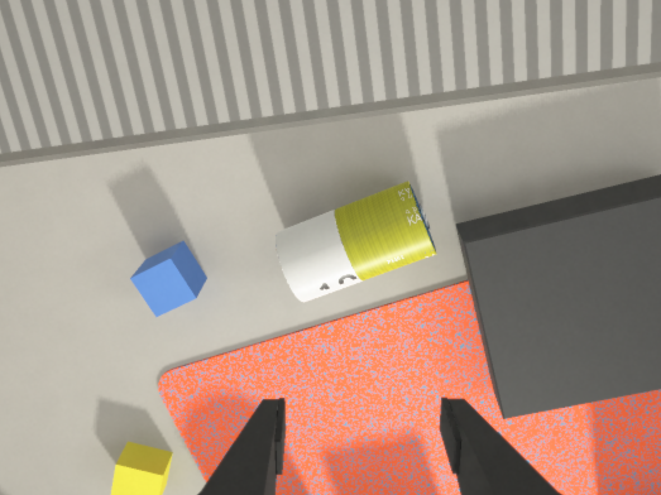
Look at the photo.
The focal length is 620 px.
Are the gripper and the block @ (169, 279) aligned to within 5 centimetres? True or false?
False.
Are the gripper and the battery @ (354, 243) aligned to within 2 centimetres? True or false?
True.
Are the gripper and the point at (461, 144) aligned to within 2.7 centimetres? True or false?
False.
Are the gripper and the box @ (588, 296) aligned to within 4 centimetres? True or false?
False.
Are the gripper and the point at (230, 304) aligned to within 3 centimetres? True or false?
False.
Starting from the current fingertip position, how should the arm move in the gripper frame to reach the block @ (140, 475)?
Should be 10.1 centimetres left, 13.0 centimetres down and 13.2 centimetres forward.
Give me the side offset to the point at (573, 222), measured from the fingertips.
9.1 centimetres right, approximately.
